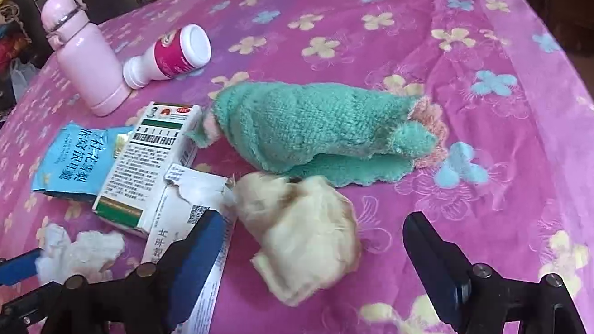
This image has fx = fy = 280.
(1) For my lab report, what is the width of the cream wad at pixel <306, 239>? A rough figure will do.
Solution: Roughly 0.04 m
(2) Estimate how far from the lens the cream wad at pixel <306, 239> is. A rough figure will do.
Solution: Roughly 0.10 m
